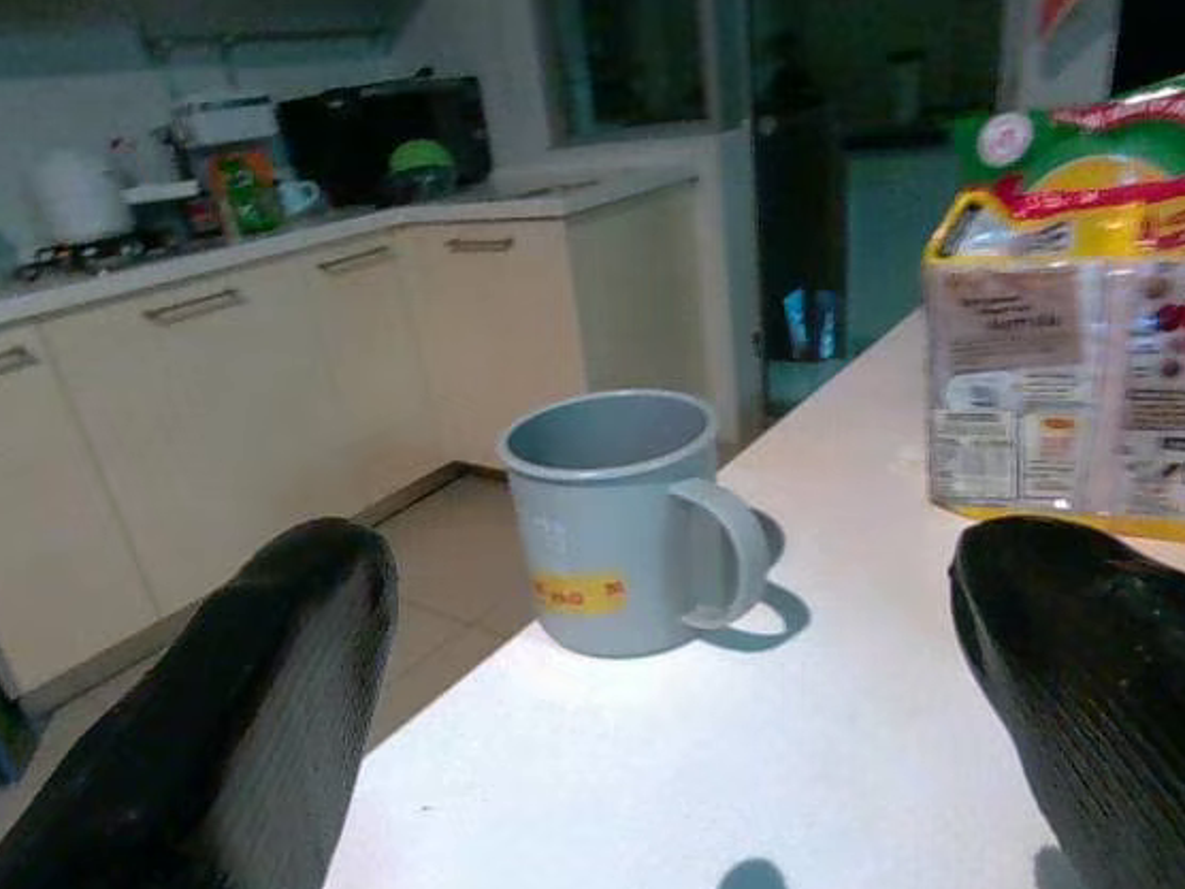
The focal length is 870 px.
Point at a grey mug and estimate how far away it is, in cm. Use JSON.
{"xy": [644, 553], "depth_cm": 29.5}
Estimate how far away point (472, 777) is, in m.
0.271
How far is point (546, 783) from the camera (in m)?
0.265
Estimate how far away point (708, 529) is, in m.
0.305
